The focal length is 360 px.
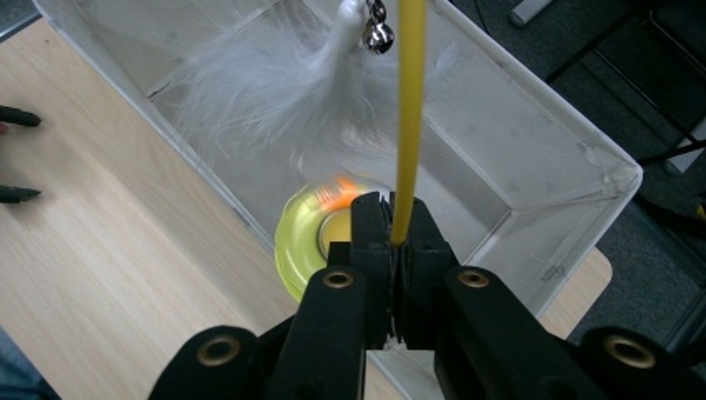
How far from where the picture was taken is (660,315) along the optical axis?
4.025 ft

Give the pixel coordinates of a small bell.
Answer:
(380, 34)

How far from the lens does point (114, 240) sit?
0.442 metres

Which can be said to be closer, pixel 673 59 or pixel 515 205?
pixel 515 205

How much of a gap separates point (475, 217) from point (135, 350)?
44.9cm

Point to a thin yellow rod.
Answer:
(408, 117)

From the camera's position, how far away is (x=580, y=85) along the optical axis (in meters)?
1.356

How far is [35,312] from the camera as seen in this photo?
41.7 cm

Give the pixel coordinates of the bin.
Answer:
[533,100]

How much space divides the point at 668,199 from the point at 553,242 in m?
1.369

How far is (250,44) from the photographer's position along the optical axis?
504 mm

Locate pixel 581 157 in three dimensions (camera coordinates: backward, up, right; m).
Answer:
(-0.349, 0.041, 0.222)

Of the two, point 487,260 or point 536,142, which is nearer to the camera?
point 536,142

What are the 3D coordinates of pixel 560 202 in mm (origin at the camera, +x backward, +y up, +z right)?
(-403, -3, 232)

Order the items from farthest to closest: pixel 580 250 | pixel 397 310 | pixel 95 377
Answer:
pixel 95 377
pixel 580 250
pixel 397 310

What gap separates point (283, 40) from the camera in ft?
1.660

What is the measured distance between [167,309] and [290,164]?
231mm

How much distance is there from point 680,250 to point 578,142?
135.7 centimetres

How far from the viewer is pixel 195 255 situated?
44.7 centimetres

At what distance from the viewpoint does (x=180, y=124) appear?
1.547ft
